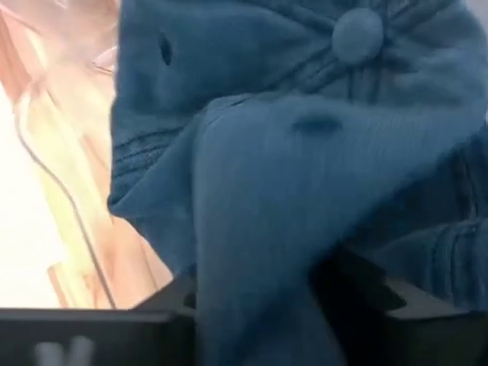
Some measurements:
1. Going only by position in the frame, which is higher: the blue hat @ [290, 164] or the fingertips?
In the frame, the blue hat @ [290, 164] appears higher than the fingertips.
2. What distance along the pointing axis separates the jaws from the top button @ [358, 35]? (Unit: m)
The top button @ [358, 35]: 0.017 metres.
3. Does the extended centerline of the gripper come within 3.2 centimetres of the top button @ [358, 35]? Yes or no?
No.
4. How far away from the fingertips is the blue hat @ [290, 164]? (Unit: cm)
The blue hat @ [290, 164] is 4.3 centimetres away.
